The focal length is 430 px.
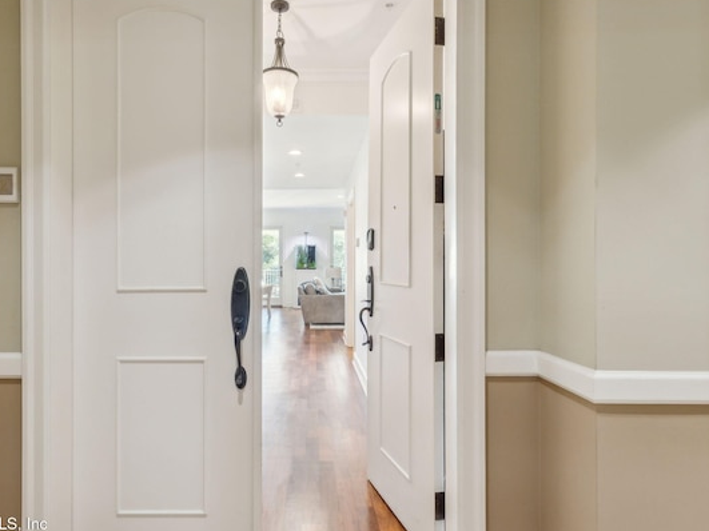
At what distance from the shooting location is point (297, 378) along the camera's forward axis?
4.75 m

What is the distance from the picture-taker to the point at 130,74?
155 centimetres

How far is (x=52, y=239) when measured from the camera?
1.47 meters

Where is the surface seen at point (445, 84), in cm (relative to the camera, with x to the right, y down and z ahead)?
(34, -69, 166)

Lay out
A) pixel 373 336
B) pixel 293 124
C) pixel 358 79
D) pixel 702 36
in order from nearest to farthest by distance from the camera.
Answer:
pixel 702 36
pixel 373 336
pixel 358 79
pixel 293 124

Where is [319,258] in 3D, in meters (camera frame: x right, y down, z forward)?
(-1.07, -0.22, 12.83)

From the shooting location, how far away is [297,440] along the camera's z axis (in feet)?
9.95

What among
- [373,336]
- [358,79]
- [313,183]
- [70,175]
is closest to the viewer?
[70,175]

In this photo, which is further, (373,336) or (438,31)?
(373,336)

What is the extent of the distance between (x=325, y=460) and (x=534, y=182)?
2107mm

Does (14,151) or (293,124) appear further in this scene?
(293,124)

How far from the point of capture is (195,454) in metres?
1.57

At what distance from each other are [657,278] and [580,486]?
0.67 meters

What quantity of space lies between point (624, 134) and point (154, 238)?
157 centimetres

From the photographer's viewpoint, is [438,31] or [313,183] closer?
[438,31]

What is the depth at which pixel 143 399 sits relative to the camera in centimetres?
155

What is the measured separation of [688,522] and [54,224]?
2.23 metres

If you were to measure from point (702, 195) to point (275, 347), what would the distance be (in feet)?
19.6

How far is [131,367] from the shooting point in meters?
1.55

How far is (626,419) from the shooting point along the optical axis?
4.26 ft

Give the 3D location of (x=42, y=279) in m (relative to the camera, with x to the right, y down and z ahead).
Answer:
(-1.10, 0.05, 1.44)

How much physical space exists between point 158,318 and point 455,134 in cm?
128

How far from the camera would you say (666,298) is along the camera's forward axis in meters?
1.27
